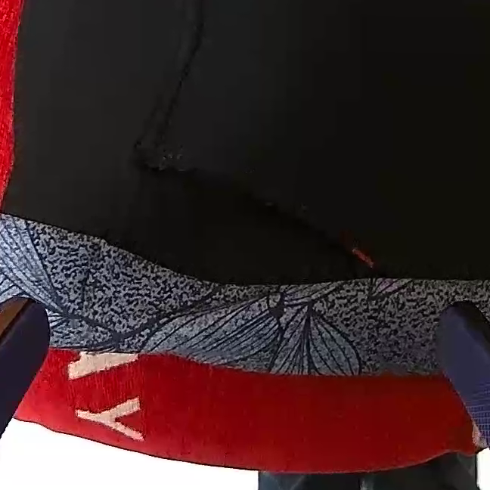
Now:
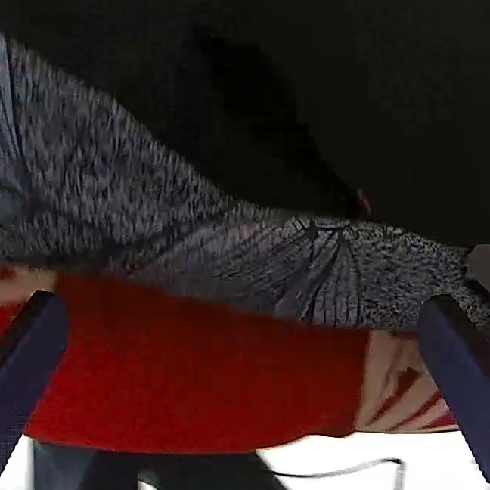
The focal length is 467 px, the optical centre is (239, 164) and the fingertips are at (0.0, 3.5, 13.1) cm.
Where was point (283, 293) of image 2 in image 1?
[276, 355]
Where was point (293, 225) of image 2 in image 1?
[258, 307]
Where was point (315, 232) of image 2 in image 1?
[281, 310]
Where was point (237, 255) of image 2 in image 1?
[206, 335]
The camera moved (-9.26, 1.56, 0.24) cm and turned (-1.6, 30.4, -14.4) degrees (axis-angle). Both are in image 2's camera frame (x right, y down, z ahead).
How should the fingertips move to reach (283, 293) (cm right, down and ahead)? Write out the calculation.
Match in image 1: (276, 355)
Lens distortion: large, but it has little effect on this depth
With the camera's turn undone = (276, 355) rotated by (1.6, -30.4, 14.4) degrees = (-41, 334)
Parallax in x = -41 - 283 = -324 px
Pixels from centre = -41 - 239 = -280 px
Depth = (focal length * move right - pixels from centre * move ahead) / parallax = (467 * (-9.26) - (-280) * 0.24) / (-324) = (-4324.42 - (-67.2)) / (-324) = -4257.22 / (-324) = 13.1 cm
Right of the camera = (x - centre x) * depth / focal length = (283 - 239) * 13.1 / 467 = 1.2 cm
Down from the camera = (y - centre y) * depth / focal length = (293 - 164) * 13.1 / 467 = 3.6 cm
From the fingertips = (right, down, depth) - fingertips = (1.2, 3.6, 13.1) - (0.0, 3.5, 13.1) = (1.2, 0.1, 0.0) cm
Is that point where the fingertips would close? yes
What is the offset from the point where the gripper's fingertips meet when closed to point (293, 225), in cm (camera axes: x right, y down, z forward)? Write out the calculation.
Match in image 1: (258, 307)
Lens distortion: small
With the camera's turn undone = (258, 307) rotated by (1.6, -30.4, 14.4) degrees = (-49, 279)
Parallax in x = -49 - 293 = -342 px
Pixels from centre = -49 - 239 = -288 px
Depth = (focal length * move right - pixels from centre * move ahead) / parallax = (467 * (-9.26) - (-288) * 0.24) / (-342) = (-4324.42 - (-69.12)) / (-342) = -4255.3 / (-342) = 12.4 cm
Right of the camera = (x - centre x) * depth / focal length = (293 - 239) * 12.4 / 467 = 1.4 cm
Down from the camera = (y - centre y) * depth / focal length = (225 - 164) * 12.4 / 467 = 1.6 cm
From the fingertips = (right, down, depth) - fingertips = (1.4, 1.6, 12.4) - (0.0, 3.5, 13.1) = (1.4, -1.9, -0.7) cm
Is that point where the fingertips would close? no
